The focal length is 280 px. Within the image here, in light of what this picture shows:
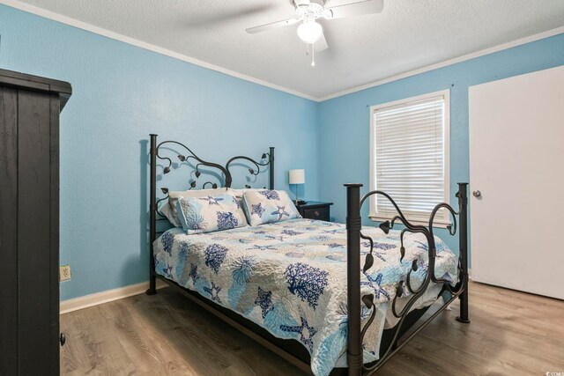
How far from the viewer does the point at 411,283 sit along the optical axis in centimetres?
150

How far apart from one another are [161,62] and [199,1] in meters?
0.95

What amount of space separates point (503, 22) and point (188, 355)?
3492 millimetres

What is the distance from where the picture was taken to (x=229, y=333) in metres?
1.94

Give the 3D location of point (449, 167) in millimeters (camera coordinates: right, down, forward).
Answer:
(1863, -225, 3104)

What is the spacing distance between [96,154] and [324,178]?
9.92 feet

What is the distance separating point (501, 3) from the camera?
211 cm

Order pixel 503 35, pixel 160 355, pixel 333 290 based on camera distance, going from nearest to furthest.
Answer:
pixel 333 290 < pixel 160 355 < pixel 503 35

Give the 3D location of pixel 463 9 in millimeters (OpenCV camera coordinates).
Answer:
(1408, -1391, 2174)

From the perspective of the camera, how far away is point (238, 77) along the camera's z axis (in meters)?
3.41

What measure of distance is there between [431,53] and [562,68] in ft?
3.47

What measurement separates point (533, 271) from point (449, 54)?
88.8 inches

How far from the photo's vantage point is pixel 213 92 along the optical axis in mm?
3188

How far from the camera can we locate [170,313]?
2232mm

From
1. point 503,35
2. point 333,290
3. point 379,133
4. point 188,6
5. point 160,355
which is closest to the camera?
point 333,290

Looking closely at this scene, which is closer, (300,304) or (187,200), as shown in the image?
(300,304)

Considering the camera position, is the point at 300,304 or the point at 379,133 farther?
the point at 379,133

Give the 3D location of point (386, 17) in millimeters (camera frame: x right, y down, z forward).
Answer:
(850, -1392, 2277)

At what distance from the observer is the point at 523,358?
5.26 feet

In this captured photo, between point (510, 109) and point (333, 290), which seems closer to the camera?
point (333, 290)

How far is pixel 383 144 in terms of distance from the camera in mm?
3684

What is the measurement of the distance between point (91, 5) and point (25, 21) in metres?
0.50

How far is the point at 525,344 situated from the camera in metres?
1.74
